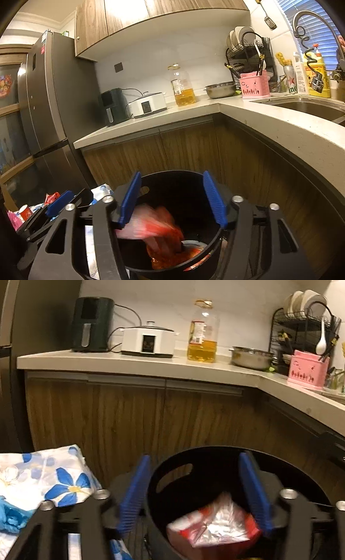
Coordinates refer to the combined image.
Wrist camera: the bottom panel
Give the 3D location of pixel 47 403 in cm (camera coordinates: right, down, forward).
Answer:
(-51.1, -5.9, 68.4)

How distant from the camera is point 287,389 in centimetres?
47.5

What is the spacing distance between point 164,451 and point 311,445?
53.4 cm

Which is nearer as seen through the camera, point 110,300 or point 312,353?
point 312,353

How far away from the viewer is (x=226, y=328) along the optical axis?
112.1 cm

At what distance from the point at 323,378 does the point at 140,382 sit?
68.8 centimetres

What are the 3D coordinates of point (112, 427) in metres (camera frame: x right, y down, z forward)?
(-0.227, 0.028, 0.730)

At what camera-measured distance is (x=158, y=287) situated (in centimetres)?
101.5

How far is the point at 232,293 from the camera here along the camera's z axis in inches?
40.80

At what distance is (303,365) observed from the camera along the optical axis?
23.91 inches

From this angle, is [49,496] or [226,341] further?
[226,341]

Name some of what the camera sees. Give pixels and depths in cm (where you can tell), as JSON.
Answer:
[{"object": "black bin", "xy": [198, 542]}, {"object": "flower-patterned table", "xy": [36, 480], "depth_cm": 27.1}, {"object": "red-and-silver wrapper", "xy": [214, 526]}]

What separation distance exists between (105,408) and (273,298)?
4.156ft

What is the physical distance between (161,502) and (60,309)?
3.598 ft

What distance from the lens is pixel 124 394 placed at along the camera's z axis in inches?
27.13

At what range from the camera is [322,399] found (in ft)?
1.156

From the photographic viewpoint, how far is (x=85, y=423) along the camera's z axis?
28.35 inches
